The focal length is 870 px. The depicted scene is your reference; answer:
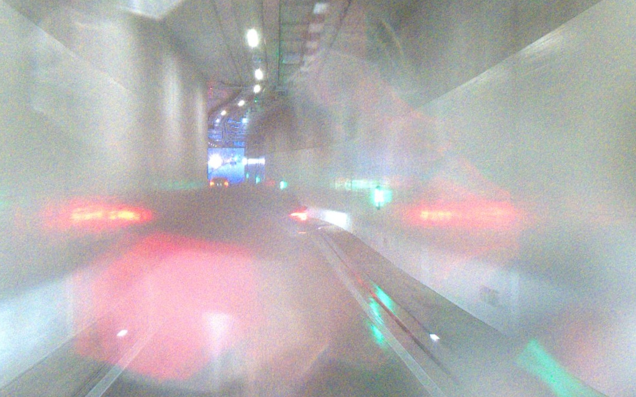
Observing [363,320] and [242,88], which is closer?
[363,320]

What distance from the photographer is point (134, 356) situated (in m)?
8.74

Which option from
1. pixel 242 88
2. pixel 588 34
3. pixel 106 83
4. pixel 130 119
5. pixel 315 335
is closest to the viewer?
pixel 588 34

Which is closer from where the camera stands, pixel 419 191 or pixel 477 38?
pixel 477 38

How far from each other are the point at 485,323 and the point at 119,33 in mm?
6329

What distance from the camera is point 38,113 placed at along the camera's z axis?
793 cm

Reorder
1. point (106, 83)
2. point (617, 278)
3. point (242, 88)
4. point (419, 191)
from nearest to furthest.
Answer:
1. point (617, 278)
2. point (106, 83)
3. point (419, 191)
4. point (242, 88)

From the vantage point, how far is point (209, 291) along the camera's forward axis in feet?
47.9

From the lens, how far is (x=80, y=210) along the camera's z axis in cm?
957

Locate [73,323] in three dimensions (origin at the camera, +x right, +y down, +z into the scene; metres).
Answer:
(-2.60, 1.26, 9.18)

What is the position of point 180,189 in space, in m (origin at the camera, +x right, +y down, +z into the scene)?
(-3.18, -0.20, 20.10)

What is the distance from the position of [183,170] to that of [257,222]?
3.16 metres

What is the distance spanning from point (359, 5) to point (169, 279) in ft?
19.7

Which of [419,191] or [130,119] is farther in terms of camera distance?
[419,191]

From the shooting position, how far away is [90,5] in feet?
34.0

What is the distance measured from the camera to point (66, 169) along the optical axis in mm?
8964

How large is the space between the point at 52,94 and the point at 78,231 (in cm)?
167

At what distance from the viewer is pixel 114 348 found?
355 inches

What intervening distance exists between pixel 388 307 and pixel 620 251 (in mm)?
6182

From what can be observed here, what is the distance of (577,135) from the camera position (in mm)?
7771

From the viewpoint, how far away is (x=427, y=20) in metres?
15.3

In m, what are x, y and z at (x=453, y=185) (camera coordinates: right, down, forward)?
(2.05, -0.19, 13.33)

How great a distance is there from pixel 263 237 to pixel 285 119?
24.0 metres
